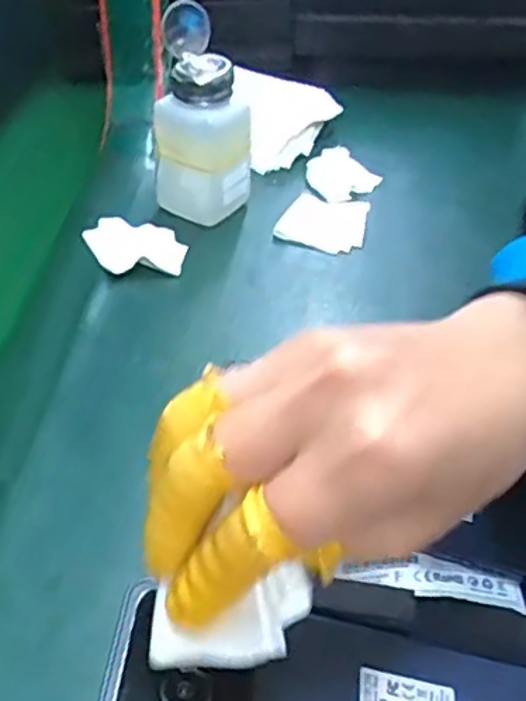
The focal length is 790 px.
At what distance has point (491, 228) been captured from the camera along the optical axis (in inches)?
22.08

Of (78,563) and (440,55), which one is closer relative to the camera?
(78,563)

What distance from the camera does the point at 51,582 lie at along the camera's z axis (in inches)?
13.48

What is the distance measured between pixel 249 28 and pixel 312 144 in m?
0.146

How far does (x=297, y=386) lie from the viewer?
0.217m

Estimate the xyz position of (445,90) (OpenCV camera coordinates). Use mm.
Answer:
(156, -223, 695)

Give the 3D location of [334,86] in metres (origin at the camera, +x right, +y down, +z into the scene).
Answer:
(0.062, -0.234, 0.714)

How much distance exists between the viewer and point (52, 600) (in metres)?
0.335

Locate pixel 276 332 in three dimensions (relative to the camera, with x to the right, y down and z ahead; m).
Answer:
(0.008, -0.010, 0.480)

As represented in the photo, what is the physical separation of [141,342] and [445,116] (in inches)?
14.31

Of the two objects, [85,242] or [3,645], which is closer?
[3,645]

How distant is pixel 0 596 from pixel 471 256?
1.196ft

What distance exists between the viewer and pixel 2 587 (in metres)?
0.339

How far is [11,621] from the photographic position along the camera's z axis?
0.326 metres

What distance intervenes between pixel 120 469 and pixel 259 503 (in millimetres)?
193

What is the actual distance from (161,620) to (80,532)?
0.126 m

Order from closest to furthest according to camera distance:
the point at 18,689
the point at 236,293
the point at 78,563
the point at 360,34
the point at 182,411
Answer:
the point at 182,411 < the point at 18,689 < the point at 78,563 < the point at 236,293 < the point at 360,34

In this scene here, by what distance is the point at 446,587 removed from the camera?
1.065 ft

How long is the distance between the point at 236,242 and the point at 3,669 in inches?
12.60

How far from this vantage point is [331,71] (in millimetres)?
713

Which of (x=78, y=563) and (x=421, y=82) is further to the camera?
(x=421, y=82)

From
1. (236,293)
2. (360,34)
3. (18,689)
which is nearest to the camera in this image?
(18,689)

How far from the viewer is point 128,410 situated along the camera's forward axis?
41.7 cm
